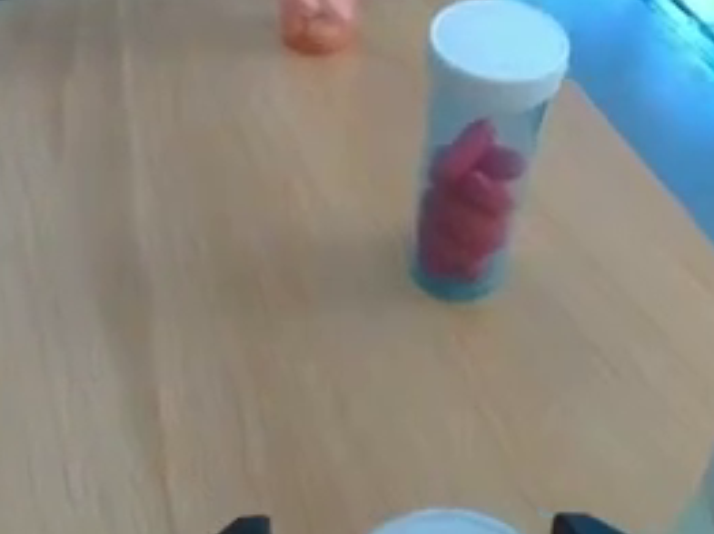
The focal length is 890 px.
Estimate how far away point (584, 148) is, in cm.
23.9
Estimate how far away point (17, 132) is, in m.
0.234
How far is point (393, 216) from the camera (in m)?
0.221
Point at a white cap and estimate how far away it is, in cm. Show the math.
Position in the image: (497, 42)
Opposite edges: (431, 55), (568, 55)
Span in the image = 568 − 431 = 137 px
Actual span ≈ 2.5 cm
Depth = focal length × actual span / span in the image = 890 × 2.5 / 137 = 16.2 cm
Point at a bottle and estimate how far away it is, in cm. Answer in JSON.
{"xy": [309, 20], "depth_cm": 25.6}
